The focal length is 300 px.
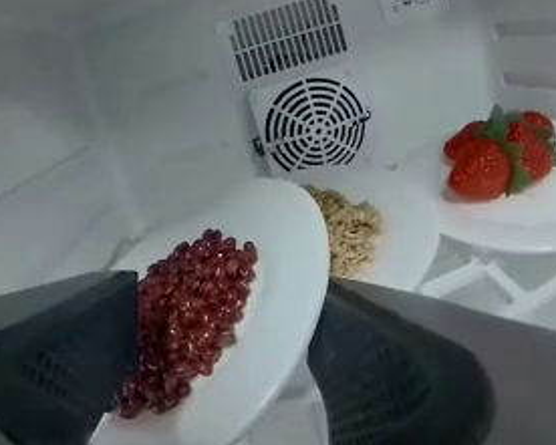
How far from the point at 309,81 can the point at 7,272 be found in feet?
0.755

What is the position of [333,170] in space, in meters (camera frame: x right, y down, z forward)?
(0.045, -0.041, 0.247)

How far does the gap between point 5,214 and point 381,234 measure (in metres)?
0.189

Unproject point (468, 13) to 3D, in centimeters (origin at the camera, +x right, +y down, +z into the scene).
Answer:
(17.6, -16.6, 21.0)

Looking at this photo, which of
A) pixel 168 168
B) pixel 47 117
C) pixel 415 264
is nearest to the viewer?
pixel 415 264

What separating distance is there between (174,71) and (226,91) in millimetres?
45

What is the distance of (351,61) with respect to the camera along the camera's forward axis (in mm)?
221

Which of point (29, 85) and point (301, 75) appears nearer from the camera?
point (29, 85)

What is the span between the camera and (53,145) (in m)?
0.159

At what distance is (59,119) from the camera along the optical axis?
165mm

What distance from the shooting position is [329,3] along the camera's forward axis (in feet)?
0.648

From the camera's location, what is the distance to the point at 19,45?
118 mm

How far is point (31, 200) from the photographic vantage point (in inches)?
5.38

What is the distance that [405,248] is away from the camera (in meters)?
0.142

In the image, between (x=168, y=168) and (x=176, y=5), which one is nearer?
(x=176, y=5)

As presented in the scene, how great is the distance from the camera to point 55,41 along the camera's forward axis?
0.152m

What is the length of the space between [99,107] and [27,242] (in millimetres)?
133

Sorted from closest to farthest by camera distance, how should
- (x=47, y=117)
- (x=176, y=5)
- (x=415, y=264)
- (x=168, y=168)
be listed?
(x=415, y=264), (x=47, y=117), (x=176, y=5), (x=168, y=168)

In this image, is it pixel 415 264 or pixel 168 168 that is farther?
pixel 168 168

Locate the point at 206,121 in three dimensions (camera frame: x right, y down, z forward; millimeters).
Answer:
(-56, -79, 229)

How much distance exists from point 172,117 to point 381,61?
17.9cm

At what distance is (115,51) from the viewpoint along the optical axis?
19.0cm

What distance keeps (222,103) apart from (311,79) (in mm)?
73
